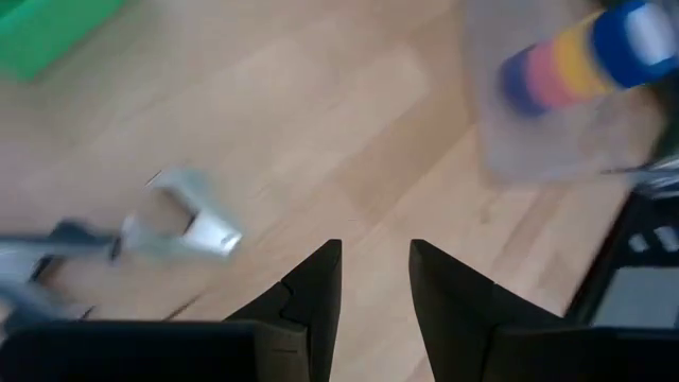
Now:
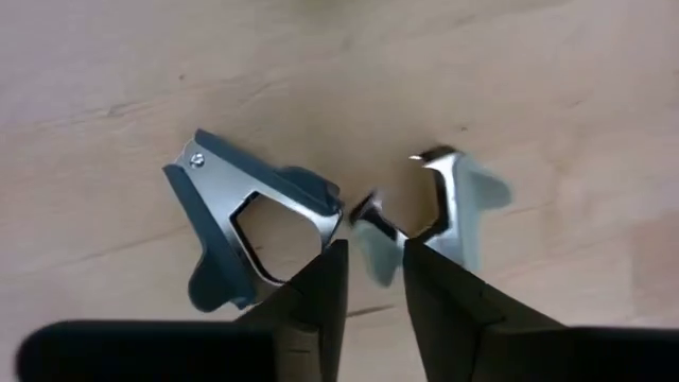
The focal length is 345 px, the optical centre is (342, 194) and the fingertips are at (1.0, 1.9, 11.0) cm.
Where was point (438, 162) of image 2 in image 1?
[164, 181]
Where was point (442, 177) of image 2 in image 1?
[174, 188]
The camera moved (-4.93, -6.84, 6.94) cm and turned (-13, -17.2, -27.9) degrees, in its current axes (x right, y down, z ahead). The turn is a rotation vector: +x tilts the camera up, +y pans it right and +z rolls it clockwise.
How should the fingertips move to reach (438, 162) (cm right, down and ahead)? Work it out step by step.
Same point in image 1: (164, 181)
Lens distortion: small
Corrected for the turn = (164, 181) rotated by (13, 17.2, 27.9) degrees = (314, 52)
Parallax in x = 314 - 438 = -124 px
Pixels from centre = 314 - 342 = -28 px
Depth = (focal length · move right - pixels from centre · move ahead) / parallax = (345 · (-4.93) - (-28) · 6.94) / (-124) = (-1700.85 - (-194.32)) / (-124) = -1506.53 / (-124) = 12.1 cm
Right of the camera = (x - centre x) · depth / focal length = (438 - 342) · 12.1 / 345 = 3.4 cm
Down from the camera = (y - centre y) · depth / focal length = (162 - 194) · 12.1 / 345 = -1.1 cm
Offset = (right, down, depth) - fingertips = (3.4, -1.1, 12.1) - (1.0, 1.9, 11.0) = (2.4, -3.0, 1.1) cm
Between the fingers? no
